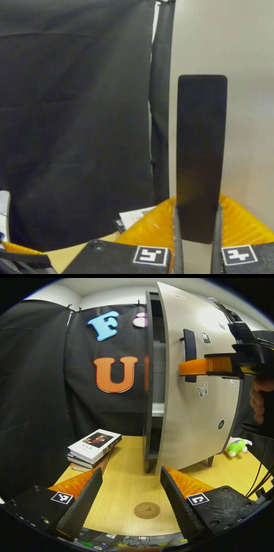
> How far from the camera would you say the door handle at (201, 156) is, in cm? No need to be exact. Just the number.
10
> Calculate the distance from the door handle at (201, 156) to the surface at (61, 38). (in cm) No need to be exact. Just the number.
90
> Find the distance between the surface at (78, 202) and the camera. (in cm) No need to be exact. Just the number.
94
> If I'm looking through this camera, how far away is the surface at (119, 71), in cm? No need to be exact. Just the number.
87
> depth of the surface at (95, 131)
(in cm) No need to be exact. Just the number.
90
